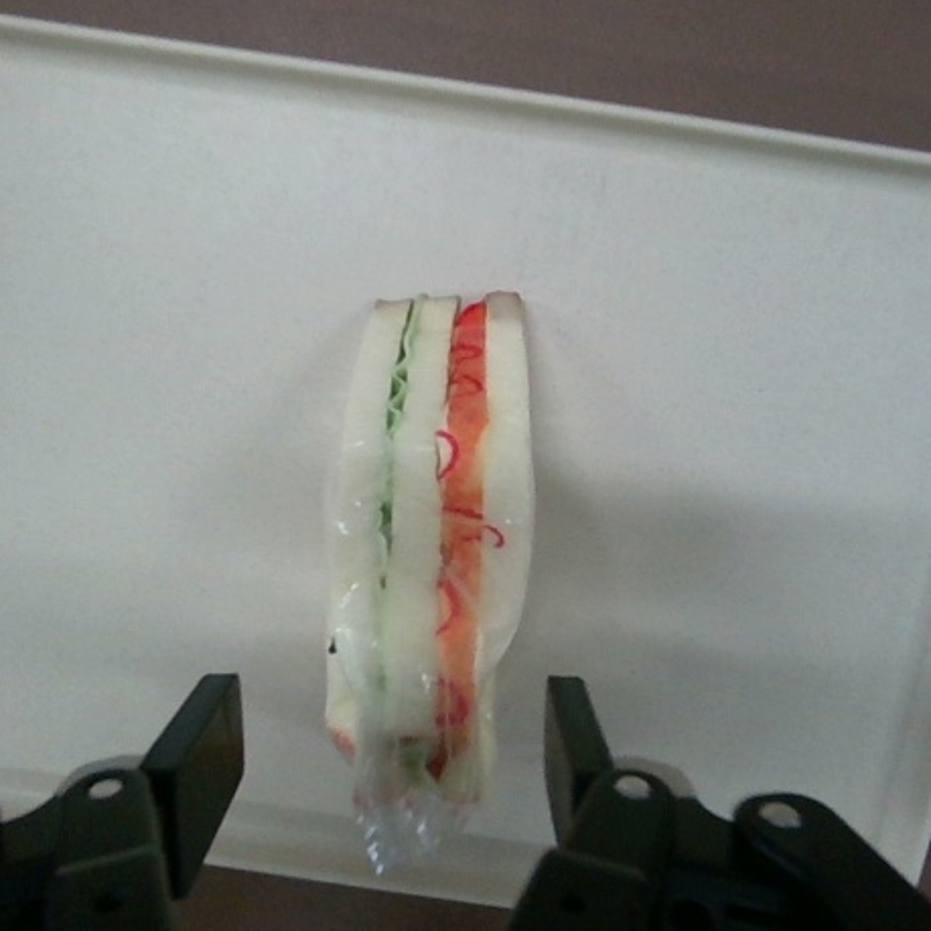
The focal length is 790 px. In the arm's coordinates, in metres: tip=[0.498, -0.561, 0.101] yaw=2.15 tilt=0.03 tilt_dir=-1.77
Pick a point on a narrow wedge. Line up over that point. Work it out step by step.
Narrow wedge: pixel (426, 568)
Where the gripper would land: (406, 659)
Gap right in the picture ≈ 0.005 m
Gap up in the picture ≈ 0.022 m
Picture right, in the arm's axes = (cos(yaw), sin(yaw)) = (cos(2.15), sin(2.15)) = (-0.547, 0.837)
Picture up, in the arm's axes = (-sin(yaw), cos(yaw)) = (-0.837, -0.547)
Move = gap right · picture right + gap up · picture up = 0.005 · (-0.547, 0.837) + 0.022 · (-0.837, -0.547) = (-0.021, -0.008) m
Goal = tip + move = (0.498, -0.561) + (-0.021, -0.008) = (0.477, -0.569) m
Distance to move = √((-0.021)² + (-0.008)²) = 0.022 m
Already lined up (within 0.02 m)? 0.022 ≥ 0.02, so no
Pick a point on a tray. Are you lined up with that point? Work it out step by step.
Tray: pixel (47, 364)
Where the gripper would land: (406, 659)
Gap right in the picture ≈ -0.121 m
Gap up in the picture ≈ 0.069 m
Picture right, in the arm's axes = (cos(yaw), sin(yaw)) = (cos(2.15), sin(2.15)) = (-0.547, 0.837)
Picture up, in the arm's axes = (-sin(yaw), cos(yaw)) = (-0.837, -0.547)
Move = gap right · picture right + gap up · picture up = -0.121 · (-0.547, 0.837) + 0.069 · (-0.837, -0.547) = (0.008, -0.139) m
Goal = tip + move = (0.498, -0.561) + (0.008, -0.139) = (0.506, -0.700) m
Distance to move = √(0.008² + (-0.139)²) = 0.139 m
Lined up (within 0.02 m)? 0.139 ≥ 0.02, so no
